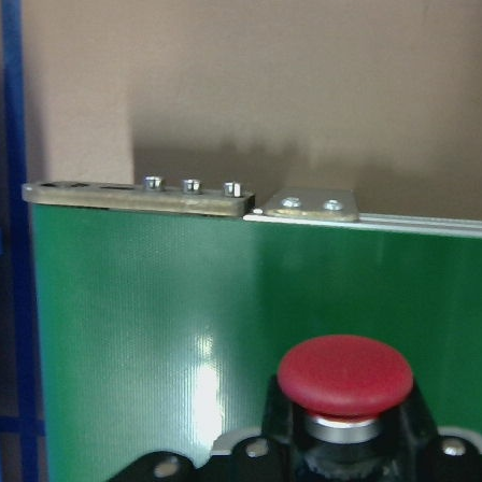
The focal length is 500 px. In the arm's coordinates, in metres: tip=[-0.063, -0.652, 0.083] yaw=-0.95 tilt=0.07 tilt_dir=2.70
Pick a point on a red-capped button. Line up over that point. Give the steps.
Red-capped button: at (346, 377)
Going straight down, the gripper lands at: (349, 404)
Offset right in the image ≈ 0.000 m
Offset up in the image ≈ 0.019 m
Image right, in the arm's axes = (cos(yaw), sin(yaw)) = (cos(-0.95), sin(-0.95)) = (0.582, -0.813)
Image up, in the arm's axes = (-sin(yaw), cos(yaw)) = (0.813, 0.582)
Move = offset right · image right + offset up · image up = 0.000 · (0.582, -0.813) + 0.019 · (0.813, 0.582) = (0.015, 0.011) m
Goal = tip + move = (-0.063, -0.652) + (0.015, 0.011) = (-0.048, -0.641) m
Distance to move = √(0.015² + 0.011²) = 0.019 m
Lined up already (within 0.02 m)? 0.019 < 0.02, so yes
